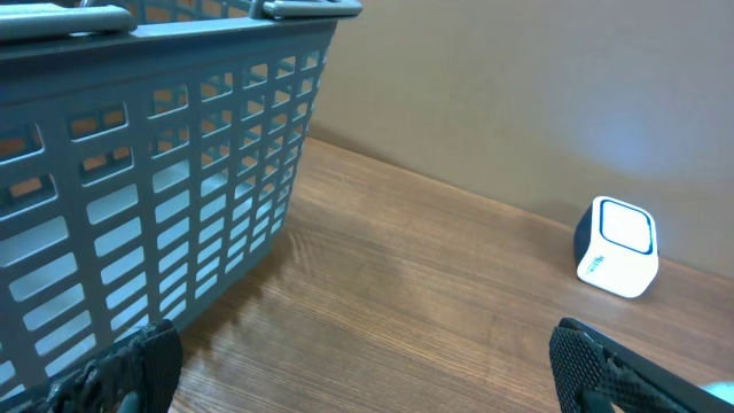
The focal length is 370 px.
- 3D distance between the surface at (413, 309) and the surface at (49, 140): 0.36 m.
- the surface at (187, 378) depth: 0.31 m.
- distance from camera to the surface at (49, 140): 0.14 m.
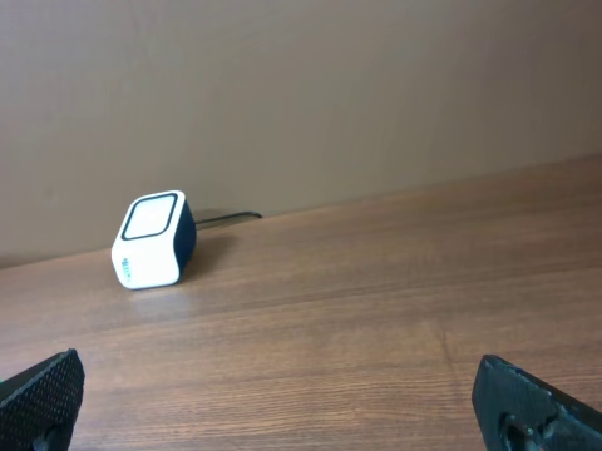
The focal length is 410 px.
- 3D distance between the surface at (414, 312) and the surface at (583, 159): 0.39 m.
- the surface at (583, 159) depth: 0.57 m.
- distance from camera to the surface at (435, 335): 0.35 m.
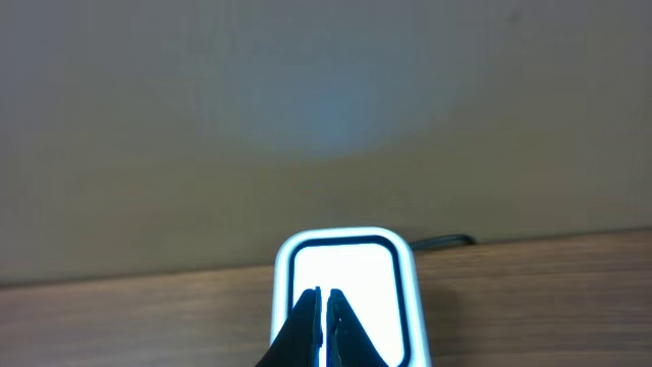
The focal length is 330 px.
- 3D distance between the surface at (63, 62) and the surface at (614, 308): 0.43 m.
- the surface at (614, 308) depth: 0.26 m.
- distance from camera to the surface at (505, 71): 0.21 m.
